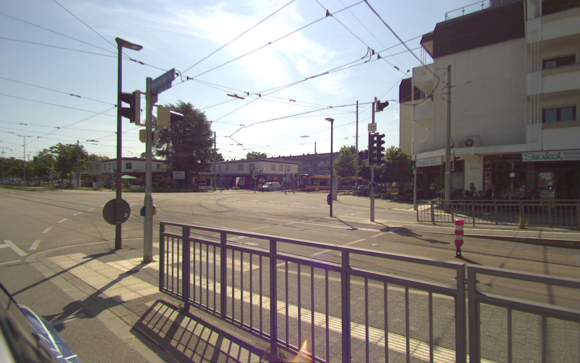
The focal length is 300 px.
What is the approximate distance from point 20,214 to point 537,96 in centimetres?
2718

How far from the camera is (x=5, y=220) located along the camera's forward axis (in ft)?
40.3

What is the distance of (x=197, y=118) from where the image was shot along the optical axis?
64.1 metres

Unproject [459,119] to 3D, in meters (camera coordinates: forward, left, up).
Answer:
(19.99, -11.52, 3.96)

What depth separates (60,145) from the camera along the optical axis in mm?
78332

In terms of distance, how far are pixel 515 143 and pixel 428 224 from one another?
10234 millimetres

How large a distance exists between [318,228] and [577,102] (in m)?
16.6

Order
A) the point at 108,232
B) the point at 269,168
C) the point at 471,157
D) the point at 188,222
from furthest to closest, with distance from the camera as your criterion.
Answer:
the point at 269,168, the point at 471,157, the point at 188,222, the point at 108,232

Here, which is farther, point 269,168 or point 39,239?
point 269,168

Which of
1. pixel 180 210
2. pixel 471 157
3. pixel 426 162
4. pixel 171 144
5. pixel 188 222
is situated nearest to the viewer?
pixel 188 222

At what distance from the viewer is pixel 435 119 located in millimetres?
20916

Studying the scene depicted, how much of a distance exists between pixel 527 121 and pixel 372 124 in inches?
456

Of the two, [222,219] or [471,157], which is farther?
[471,157]

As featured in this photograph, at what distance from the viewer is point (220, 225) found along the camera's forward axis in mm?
11652

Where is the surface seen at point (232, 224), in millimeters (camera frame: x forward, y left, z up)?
(11471, 2023, -1643)

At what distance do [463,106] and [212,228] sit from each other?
18.2 metres

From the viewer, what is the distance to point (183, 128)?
61271mm

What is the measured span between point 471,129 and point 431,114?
3.31 meters

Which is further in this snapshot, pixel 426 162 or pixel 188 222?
pixel 426 162

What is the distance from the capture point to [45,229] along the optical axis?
393 inches

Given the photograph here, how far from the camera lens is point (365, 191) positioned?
3548 cm

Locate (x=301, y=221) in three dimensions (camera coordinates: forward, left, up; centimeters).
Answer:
(1320, -69, -174)

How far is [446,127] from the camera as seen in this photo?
20.4 m
